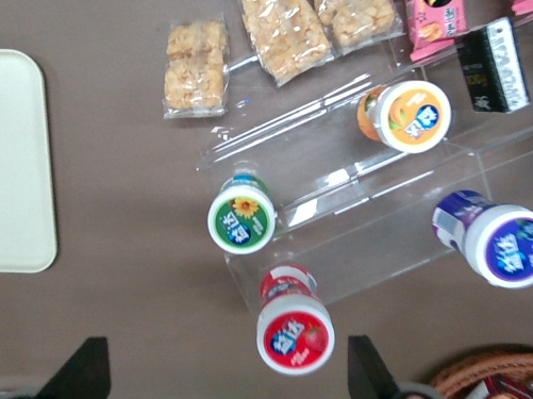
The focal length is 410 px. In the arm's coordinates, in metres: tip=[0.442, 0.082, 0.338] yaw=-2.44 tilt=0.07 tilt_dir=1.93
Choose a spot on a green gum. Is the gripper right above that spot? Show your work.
Green gum: pixel (244, 220)
Going straight down, the gripper lands at: (252, 221)
Error right in the image: about -0.006 m
Error up in the image: about 0.000 m
Image right, in the arm's axes = (cos(yaw), sin(yaw)) = (cos(-2.44), sin(-2.44)) = (-0.764, -0.645)
Image up, in the arm's axes = (-sin(yaw), cos(yaw)) = (0.645, -0.764)
Move = error right * image right + error up * image up = -0.006 * (-0.764, -0.645) + 0.000 * (0.645, -0.764) = (0.005, 0.004) m
Target = tip + move = (0.442, 0.082) + (0.005, 0.004) = (0.447, 0.086) m
Distance to move = sqrt(0.005^2 + 0.004^2) = 0.006 m
Lined up (within 0.02 m)? 0.006 < 0.02, so yes
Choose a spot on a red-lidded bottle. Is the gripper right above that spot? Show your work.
Red-lidded bottle: pixel (296, 332)
Going straight down, the gripper lands at: (252, 221)
Error right in the image: about 0.032 m
Error up in the image: about -0.065 m
Image right, in the arm's axes = (cos(yaw), sin(yaw)) = (cos(-2.44), sin(-2.44)) = (-0.764, -0.645)
Image up, in the arm's axes = (-sin(yaw), cos(yaw)) = (0.645, -0.764)
Move = error right * image right + error up * image up = 0.032 * (-0.764, -0.645) + (-0.065) * (0.645, -0.764) = (-0.066, 0.029) m
Target = tip + move = (0.442, 0.082) + (-0.066, 0.029) = (0.376, 0.111) m
Distance to move = sqrt((-0.066)^2 + 0.029^2) = 0.072 m
Lined up (within 0.02 m)? 0.072 >= 0.02, so no
